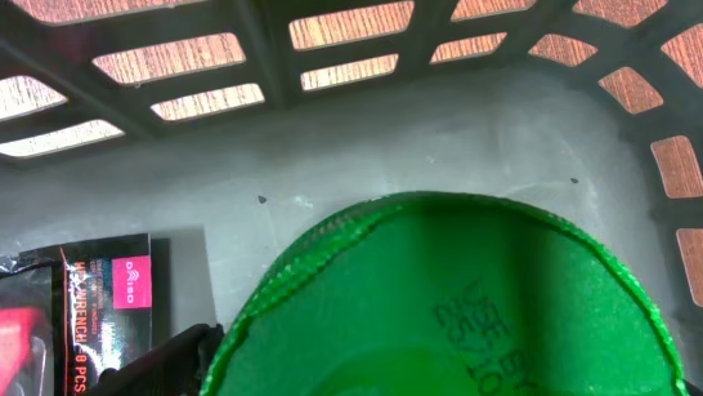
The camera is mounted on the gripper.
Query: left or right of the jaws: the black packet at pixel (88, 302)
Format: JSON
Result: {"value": "left"}
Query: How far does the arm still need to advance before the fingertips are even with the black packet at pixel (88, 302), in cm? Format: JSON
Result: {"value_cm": 1.9}
